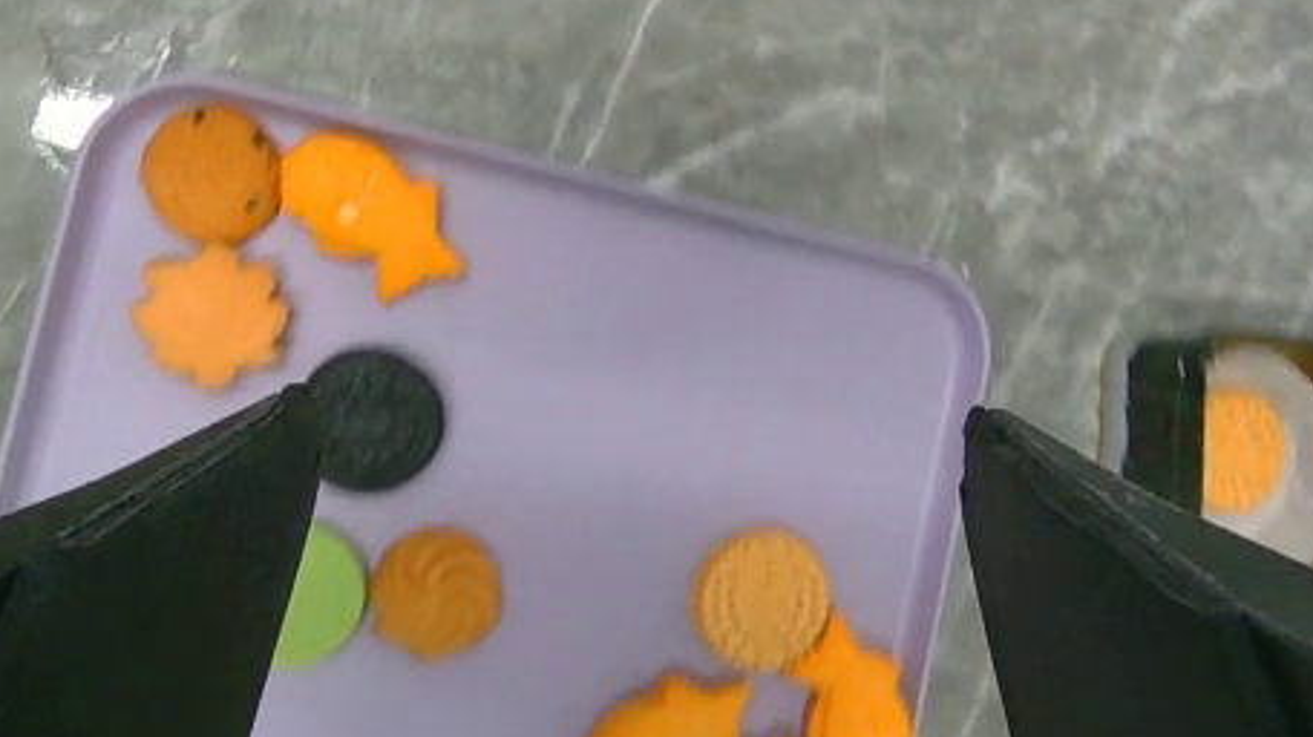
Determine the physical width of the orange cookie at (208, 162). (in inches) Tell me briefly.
In reality, the orange cookie at (208, 162) is 1.7 inches wide.
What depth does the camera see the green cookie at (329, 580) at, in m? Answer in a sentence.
From the viewpoint of this photo, the green cookie at (329, 580) is 0.348 meters away.
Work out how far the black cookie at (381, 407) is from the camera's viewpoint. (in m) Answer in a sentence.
The range from the camera to the black cookie at (381, 407) is 0.348 meters.
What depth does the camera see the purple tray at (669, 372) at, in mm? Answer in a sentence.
Relative to the camera, the purple tray at (669, 372) sits at a depth of 386 millimeters.
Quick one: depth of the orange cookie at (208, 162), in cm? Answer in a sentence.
The distance from the camera to the orange cookie at (208, 162) is 34.2 centimeters.
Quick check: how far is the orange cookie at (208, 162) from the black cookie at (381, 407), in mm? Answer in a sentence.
The Euclidean distance from the orange cookie at (208, 162) to the black cookie at (381, 407) measures 91 millimeters.
